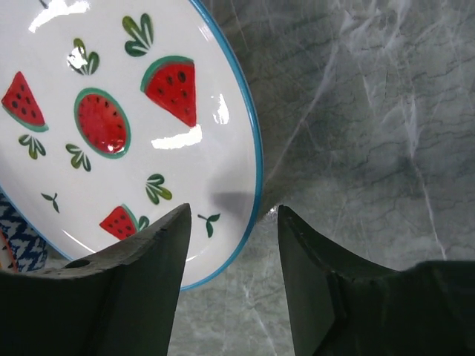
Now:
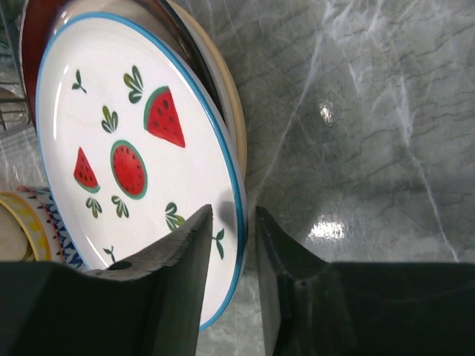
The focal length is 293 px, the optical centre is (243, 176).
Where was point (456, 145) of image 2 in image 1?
[454, 159]
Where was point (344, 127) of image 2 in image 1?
[353, 137]
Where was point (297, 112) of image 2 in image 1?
[306, 119]
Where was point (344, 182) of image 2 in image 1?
[349, 188]
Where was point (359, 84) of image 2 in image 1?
[372, 98]
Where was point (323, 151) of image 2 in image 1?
[331, 158]
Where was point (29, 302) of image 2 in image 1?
on the gripper
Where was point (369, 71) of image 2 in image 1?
[383, 86]
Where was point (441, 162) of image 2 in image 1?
[440, 173]
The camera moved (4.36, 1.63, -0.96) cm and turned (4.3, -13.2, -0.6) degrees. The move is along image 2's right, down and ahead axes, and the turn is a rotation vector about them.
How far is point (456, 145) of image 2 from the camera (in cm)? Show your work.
In image 1: (454, 159)
Lens distortion: small
With the camera's turn undone = (454, 159) rotated by (-4.3, 13.2, 0.6) degrees = (579, 183)
Parallax in x = 579 − 456 = 123 px
Pixels from centre = 579 − 243 = 336 px
Depth = (focal length × move right − pixels from centre × move ahead) / parallax = (293 × 4.36 − 336 × (-0.96)) / 123 = (1277.48 − (-322.56)) / 123 = 1600.04 / 123 = 13.0 cm
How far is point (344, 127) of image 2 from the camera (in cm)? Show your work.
In image 1: (353, 137)
Lens distortion: small
With the camera's turn undone = (353, 137) rotated by (-4.3, 13.2, 0.6) degrees = (438, 157)
Parallax in x = 438 − 344 = 94 px
Pixels from centre = 438 − 243 = 195 px
Depth = (focal length × move right − pixels from centre × move ahead) / parallax = (293 × 4.36 − 195 × (-0.96)) / 94 = (1277.48 − (-187.2)) / 94 = 1464.68 / 94 = 15.6 cm
